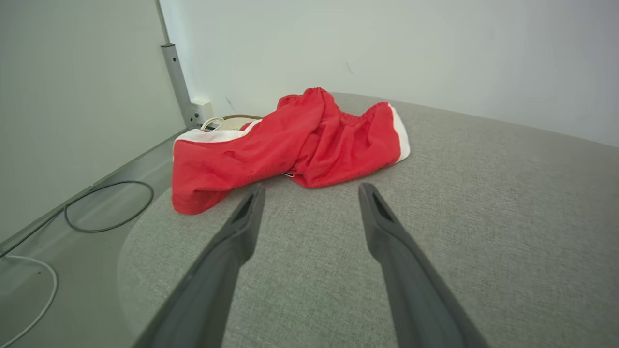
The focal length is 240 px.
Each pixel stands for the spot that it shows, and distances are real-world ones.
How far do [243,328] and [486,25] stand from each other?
0.645 m

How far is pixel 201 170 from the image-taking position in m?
0.232

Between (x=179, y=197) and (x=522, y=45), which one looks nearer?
(x=179, y=197)

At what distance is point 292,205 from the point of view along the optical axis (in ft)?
0.746

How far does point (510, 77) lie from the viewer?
1.564 feet

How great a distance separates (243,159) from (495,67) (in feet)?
1.854

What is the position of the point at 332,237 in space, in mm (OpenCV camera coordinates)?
(23, 56, 201)

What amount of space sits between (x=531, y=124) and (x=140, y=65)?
3.369 ft

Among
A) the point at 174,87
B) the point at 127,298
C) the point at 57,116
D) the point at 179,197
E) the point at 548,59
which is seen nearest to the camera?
the point at 127,298

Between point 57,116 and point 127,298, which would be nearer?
point 127,298

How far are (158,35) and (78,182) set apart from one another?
48.1cm

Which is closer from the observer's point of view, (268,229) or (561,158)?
(268,229)

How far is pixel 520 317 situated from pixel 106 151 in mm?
902

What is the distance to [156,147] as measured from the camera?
0.799m

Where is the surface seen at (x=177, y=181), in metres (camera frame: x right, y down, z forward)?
(-0.128, 0.011, 0.236)

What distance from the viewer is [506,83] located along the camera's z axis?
0.485m

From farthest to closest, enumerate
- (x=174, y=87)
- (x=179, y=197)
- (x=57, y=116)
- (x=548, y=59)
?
(x=174, y=87)
(x=57, y=116)
(x=548, y=59)
(x=179, y=197)

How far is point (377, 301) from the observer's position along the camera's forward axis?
0.165 meters

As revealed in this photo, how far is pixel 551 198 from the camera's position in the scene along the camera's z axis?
21.7 cm

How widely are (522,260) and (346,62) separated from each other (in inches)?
21.79

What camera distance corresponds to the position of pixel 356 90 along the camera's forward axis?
623mm

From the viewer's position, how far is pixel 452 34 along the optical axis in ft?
1.589

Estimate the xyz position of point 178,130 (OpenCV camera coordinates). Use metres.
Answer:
(-0.456, -0.144, 0.843)
